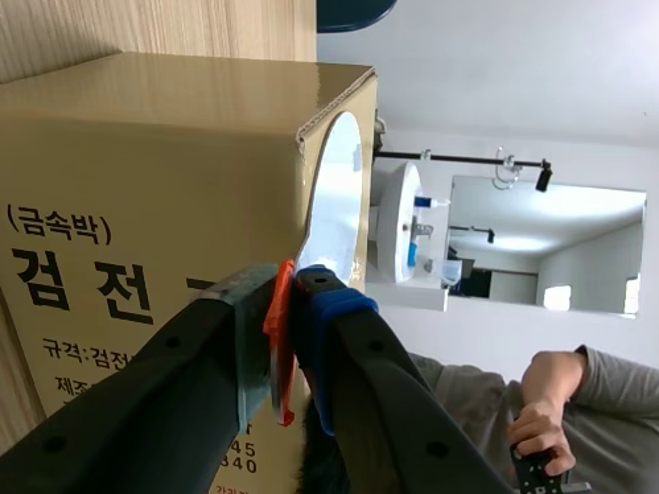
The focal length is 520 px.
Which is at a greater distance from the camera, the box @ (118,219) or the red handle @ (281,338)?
The box
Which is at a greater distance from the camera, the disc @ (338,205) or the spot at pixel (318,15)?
The spot at pixel (318,15)
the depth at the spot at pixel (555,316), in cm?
226.1 cm
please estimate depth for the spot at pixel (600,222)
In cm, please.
239.9 cm
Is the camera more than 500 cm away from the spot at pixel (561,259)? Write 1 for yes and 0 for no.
0
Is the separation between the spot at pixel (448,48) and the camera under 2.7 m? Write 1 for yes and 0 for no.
1
